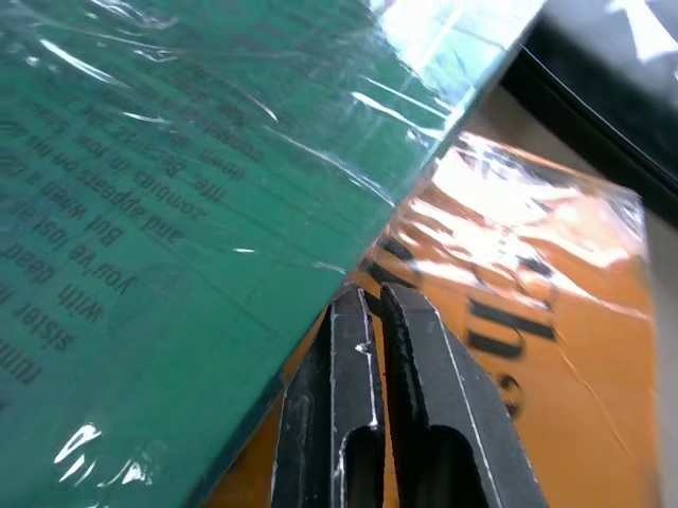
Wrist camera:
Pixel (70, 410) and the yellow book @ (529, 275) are 13 cm apart.
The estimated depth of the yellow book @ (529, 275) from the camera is 14 cm.
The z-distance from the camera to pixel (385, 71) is 11 cm.
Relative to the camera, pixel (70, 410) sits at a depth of 7 cm.
